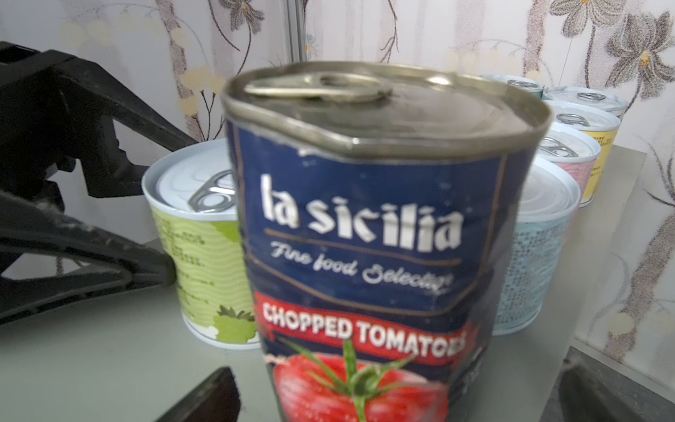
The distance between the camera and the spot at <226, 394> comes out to 100 millimetres.
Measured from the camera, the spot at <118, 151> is 201 millimetres away.
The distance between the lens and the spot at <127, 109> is 179 millimetres.
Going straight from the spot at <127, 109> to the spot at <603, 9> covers 547 millimetres.
